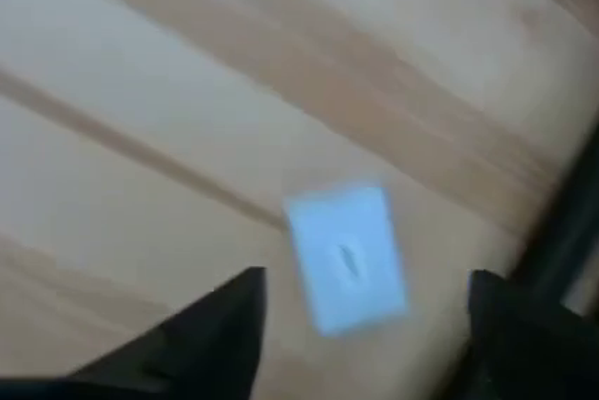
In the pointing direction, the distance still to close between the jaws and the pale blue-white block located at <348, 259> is three inches.
